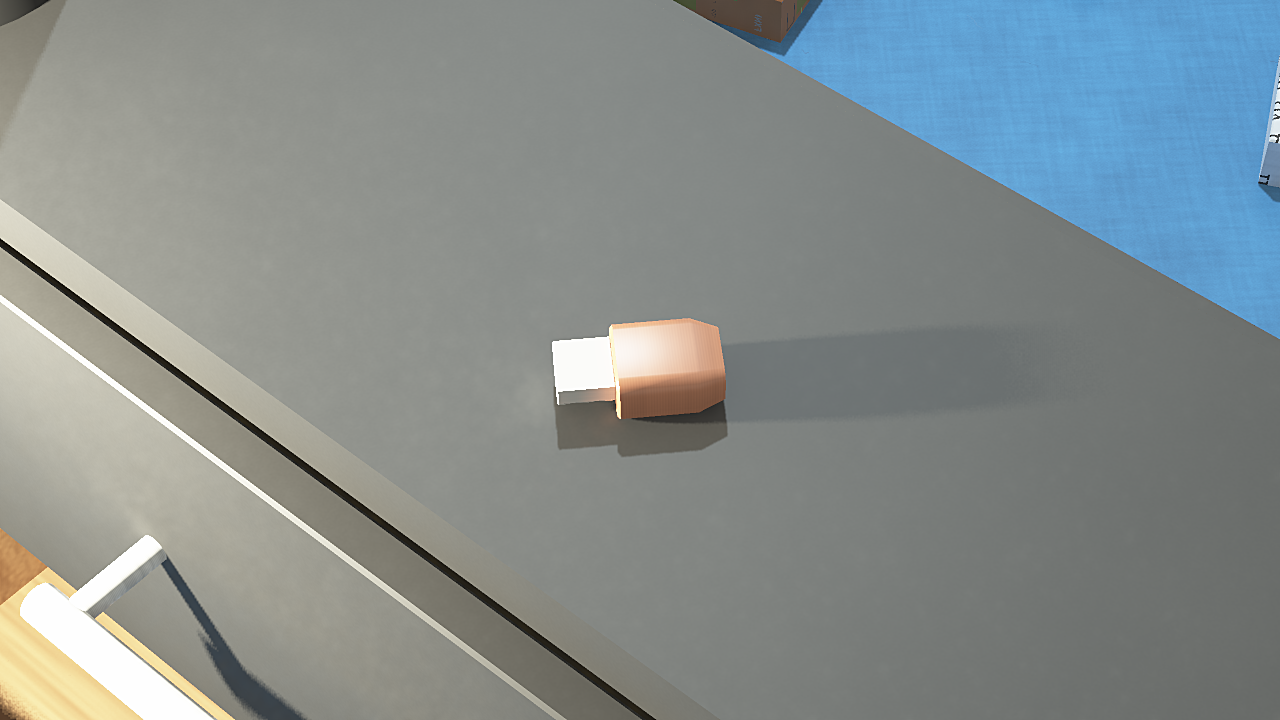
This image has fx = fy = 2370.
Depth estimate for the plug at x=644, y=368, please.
~50.5 centimetres

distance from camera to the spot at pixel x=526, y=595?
~49.0 centimetres

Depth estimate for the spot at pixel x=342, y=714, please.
~57.7 centimetres

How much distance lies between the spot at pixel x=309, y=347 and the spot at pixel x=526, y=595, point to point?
~8.1 centimetres

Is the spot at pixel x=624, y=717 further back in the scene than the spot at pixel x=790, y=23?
nope

